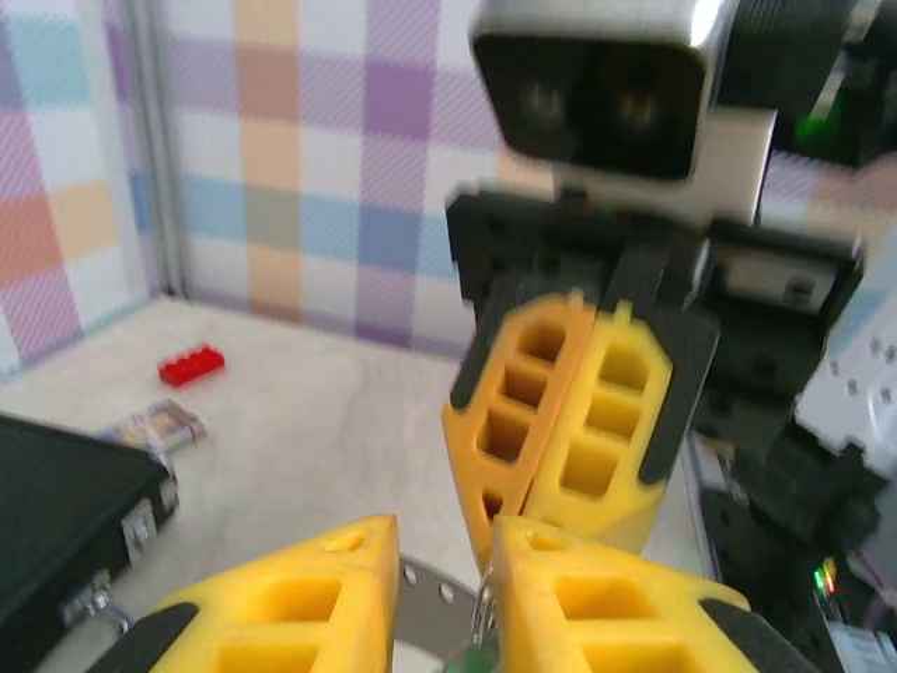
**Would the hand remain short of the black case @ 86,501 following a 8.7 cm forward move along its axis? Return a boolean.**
true

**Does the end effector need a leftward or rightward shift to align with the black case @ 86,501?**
left

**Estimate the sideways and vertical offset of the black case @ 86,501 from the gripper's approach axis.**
left by 23.9 cm and down by 18.8 cm

